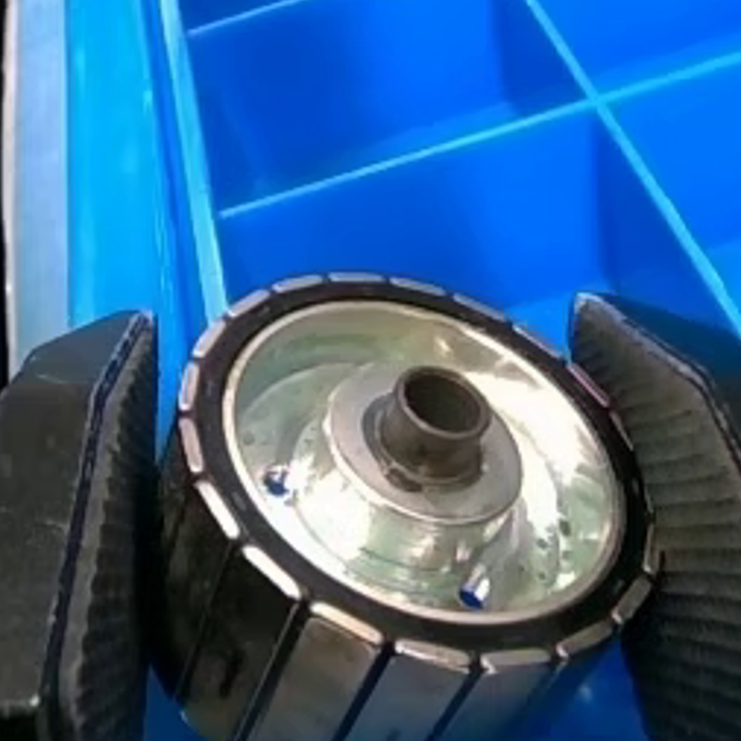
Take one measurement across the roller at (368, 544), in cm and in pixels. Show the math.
Real span ≈ 3.3 cm
Edges: (162, 502), (641, 601)
Span in the image = √((641 − 162)² + (601 − 502)²) = 489 px
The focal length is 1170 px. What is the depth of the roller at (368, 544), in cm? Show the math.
Depth = focal length × real span ÷ span in the image = 1170 × 3.3 ÷ 489 = 7.9 cm
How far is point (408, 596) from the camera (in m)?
0.072
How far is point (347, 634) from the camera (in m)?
0.070
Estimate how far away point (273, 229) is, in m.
0.160
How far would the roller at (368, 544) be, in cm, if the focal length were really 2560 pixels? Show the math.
Depth = focal length × real span ÷ span in the image = 2560 × 3.3 ÷ 489 = 17.3 cm
